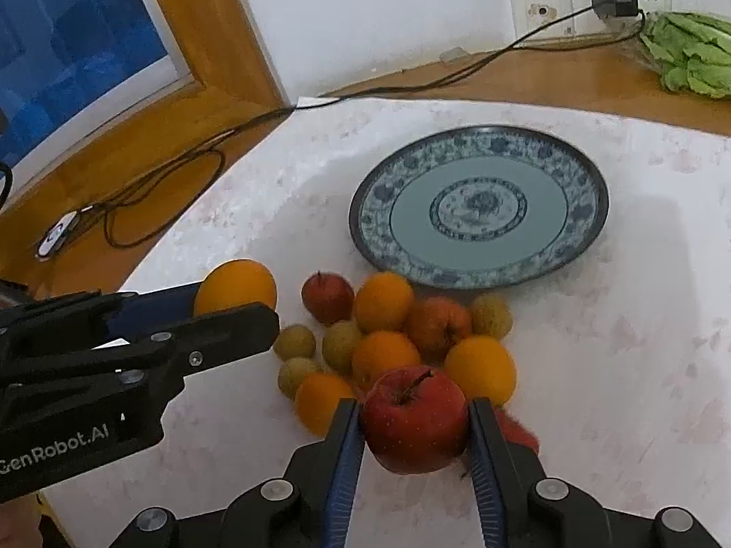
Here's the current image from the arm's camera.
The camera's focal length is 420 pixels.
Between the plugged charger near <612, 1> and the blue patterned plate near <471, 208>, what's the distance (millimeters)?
384 millimeters
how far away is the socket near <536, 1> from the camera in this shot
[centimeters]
44.4 centimeters
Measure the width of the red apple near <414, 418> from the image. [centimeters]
2.9 centimeters
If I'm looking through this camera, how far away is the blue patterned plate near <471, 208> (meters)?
0.286 meters
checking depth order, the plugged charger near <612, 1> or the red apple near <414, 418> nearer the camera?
the red apple
